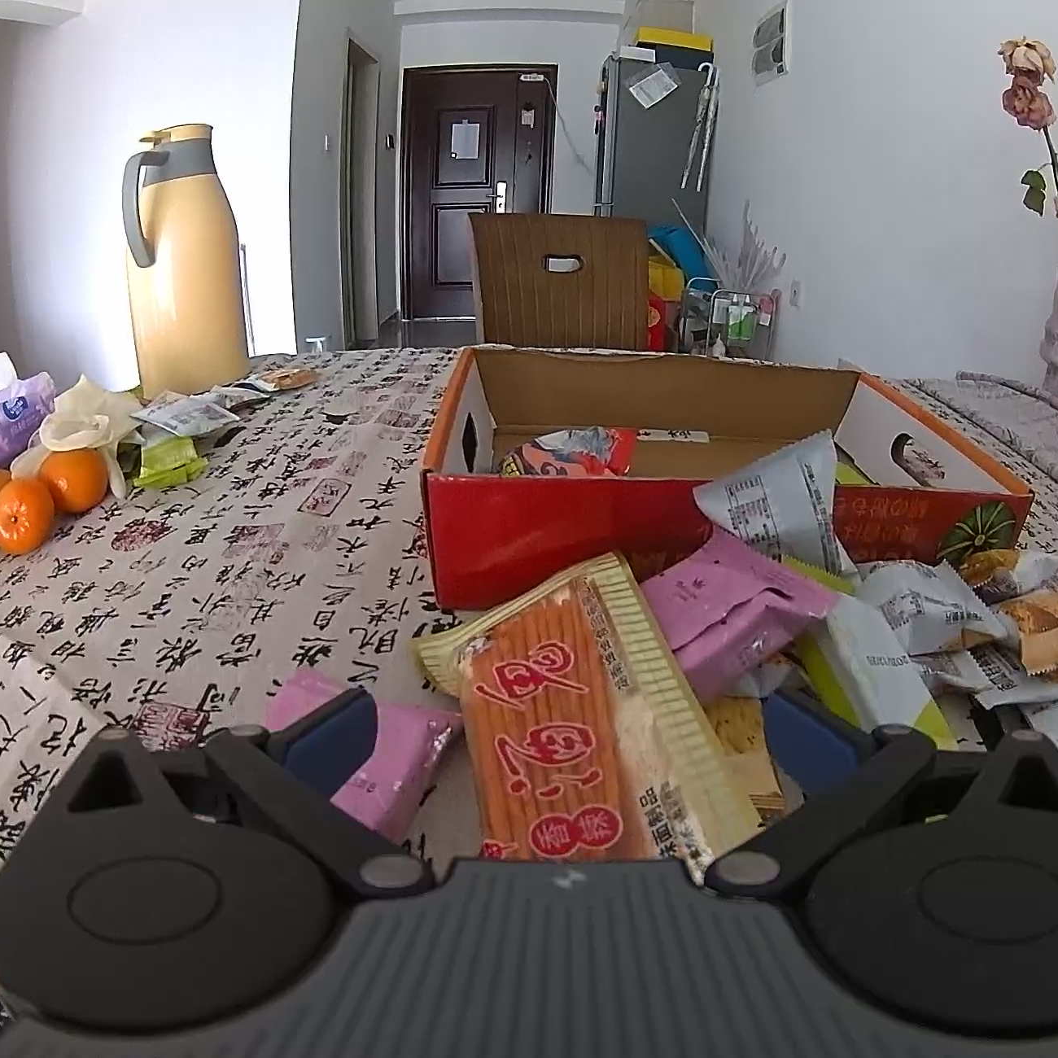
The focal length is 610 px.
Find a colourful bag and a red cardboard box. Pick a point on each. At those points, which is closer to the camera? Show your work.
Colourful bag: at (576, 452), depth: about 34.7 cm
Red cardboard box: at (568, 522), depth: about 25.3 cm
Depths: 25.3 < 34.7
Answer: red cardboard box
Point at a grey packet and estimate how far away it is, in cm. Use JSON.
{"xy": [780, 497], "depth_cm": 24.0}
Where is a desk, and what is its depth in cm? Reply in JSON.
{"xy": [177, 603], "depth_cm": 26.4}
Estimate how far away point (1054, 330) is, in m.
0.618
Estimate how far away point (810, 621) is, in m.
0.196
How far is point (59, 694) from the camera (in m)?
0.195
